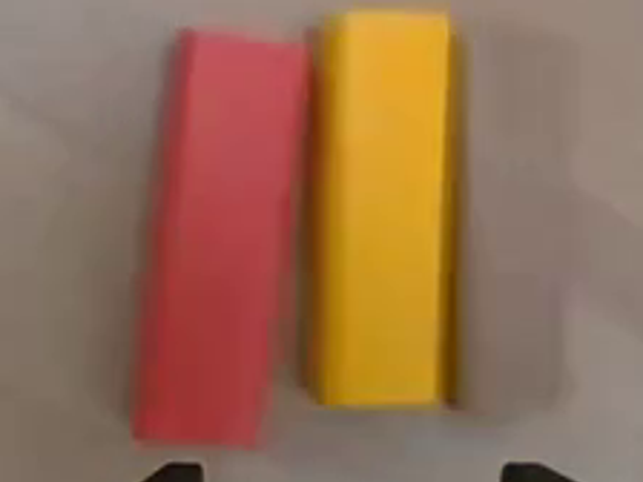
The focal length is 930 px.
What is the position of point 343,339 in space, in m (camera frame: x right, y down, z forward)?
(0.004, 0.020, 0.183)

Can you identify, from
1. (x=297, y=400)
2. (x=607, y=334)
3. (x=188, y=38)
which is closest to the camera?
(x=188, y=38)

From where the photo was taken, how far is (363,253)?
184 millimetres

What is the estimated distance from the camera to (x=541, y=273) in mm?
207

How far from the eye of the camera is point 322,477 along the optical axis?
19.9 cm

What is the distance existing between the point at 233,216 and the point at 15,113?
47 millimetres

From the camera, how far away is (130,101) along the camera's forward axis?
7.30 inches

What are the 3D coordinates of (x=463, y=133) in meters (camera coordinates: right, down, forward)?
(0.029, -0.022, 0.198)

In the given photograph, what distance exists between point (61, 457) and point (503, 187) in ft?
0.356

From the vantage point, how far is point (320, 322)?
18.6cm

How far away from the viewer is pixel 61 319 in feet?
0.598

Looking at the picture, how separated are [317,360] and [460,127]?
0.187 feet

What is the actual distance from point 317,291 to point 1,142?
0.068 meters

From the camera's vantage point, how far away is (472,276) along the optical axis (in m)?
0.199

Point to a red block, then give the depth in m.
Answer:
(222,236), 0.178 m

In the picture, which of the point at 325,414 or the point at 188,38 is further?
the point at 325,414

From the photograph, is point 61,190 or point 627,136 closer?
point 61,190

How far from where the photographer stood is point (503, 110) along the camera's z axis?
202 mm
